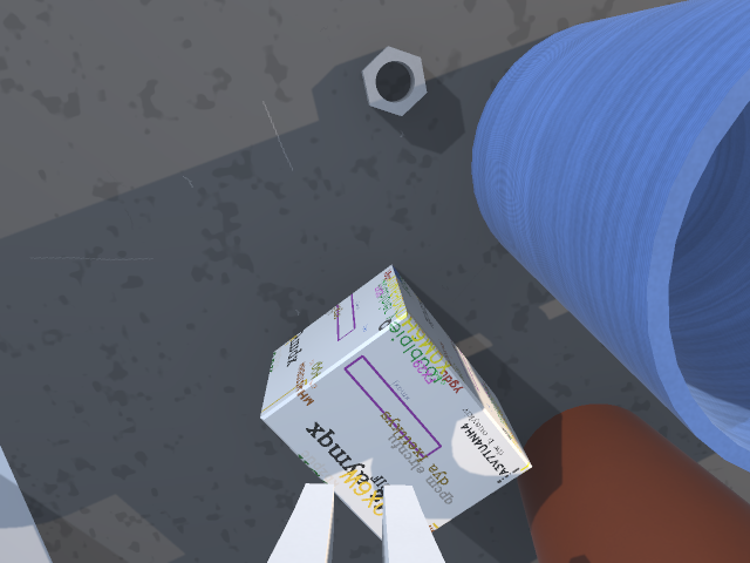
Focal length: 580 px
Q: Shift needed to aim at the nut, excluding any forward motion?
[a] 0.6 inches to the right, then 2.9 inches up
[b] 0.6 inches to the right, then 2.9 inches down
A: [a] 0.6 inches to the right, then 2.9 inches up
Q: how about the mug near (621, 188), up or down from the gripper's centerline in the gripper cam?
[a] down
[b] up
A: [b] up
Q: From the wrist cam's point of view, where is the surface at (365, 31) relative to the gripper's aim, horizontally and vertically?
[a] 0.0 inches to the right, then 3.4 inches up
[b] 0.0 inches to the right, then 3.4 inches down
A: [a] 0.0 inches to the right, then 3.4 inches up
Q: how far from the box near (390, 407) are the gripper tips right now
[a] 1.2 inches
[b] 0.8 inches
[c] 1.9 inches
[d] 0.5 inches
A: [c] 1.9 inches
Q: Give me the in-plane correction for aiming the gripper at the surface at (594, 12).
[a] 2.6 inches to the left, then 3.6 inches up
[b] 2.6 inches to the right, then 3.6 inches up
[c] 2.6 inches to the left, then 3.6 inches down
[d] 2.6 inches to the right, then 3.6 inches down
A: [b] 2.6 inches to the right, then 3.6 inches up
Q: how far is the surface at (7, 294) off the gripper centerline, left or right?
[a] 4.3 inches to the right
[b] 4.3 inches to the left
A: [b] 4.3 inches to the left
Q: Side of the mug near (621, 188) with respect to the end effector: left or right?
[a] left
[b] right
A: [b] right
Q: in gripper frame, up/down to the surface at (7, 294)? Give it in inches.
A: 0.5 inches up
